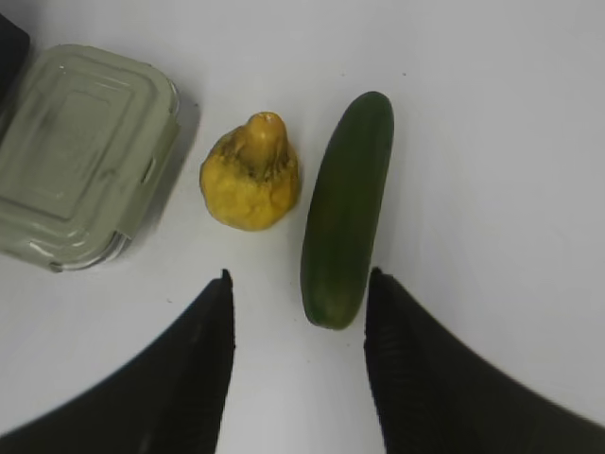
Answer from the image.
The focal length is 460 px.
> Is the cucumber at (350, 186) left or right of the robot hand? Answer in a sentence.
Measured against the claw, the cucumber at (350, 186) lies right.
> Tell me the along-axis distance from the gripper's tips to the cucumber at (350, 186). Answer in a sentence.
Projected onto the approach axis, the distance from the fingertips to the cucumber at (350, 186) comes to 19 centimeters.
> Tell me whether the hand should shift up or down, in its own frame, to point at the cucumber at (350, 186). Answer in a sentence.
To aim directly at the cucumber at (350, 186), the end effector must shift, in its own frame, down.
